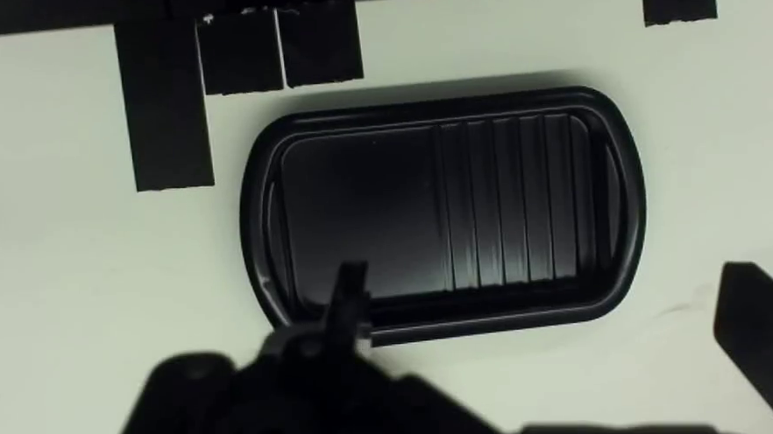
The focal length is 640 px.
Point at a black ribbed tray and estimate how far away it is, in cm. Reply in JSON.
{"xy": [475, 192], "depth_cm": 43.5}
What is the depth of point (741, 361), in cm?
14.8
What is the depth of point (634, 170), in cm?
43.4
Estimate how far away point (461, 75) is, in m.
0.434
